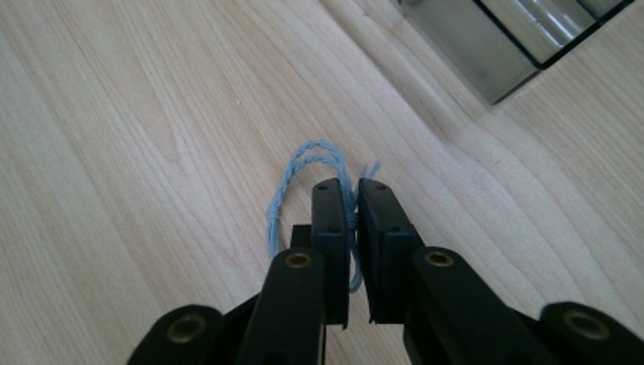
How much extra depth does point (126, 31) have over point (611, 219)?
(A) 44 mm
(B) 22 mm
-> B
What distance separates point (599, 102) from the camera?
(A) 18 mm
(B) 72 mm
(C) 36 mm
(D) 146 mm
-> D
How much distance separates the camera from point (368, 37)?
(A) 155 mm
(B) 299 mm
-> A
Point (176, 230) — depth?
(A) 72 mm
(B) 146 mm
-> B
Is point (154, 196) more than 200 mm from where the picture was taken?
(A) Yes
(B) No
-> B
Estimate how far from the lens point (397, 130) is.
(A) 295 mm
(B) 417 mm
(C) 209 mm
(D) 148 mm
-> D
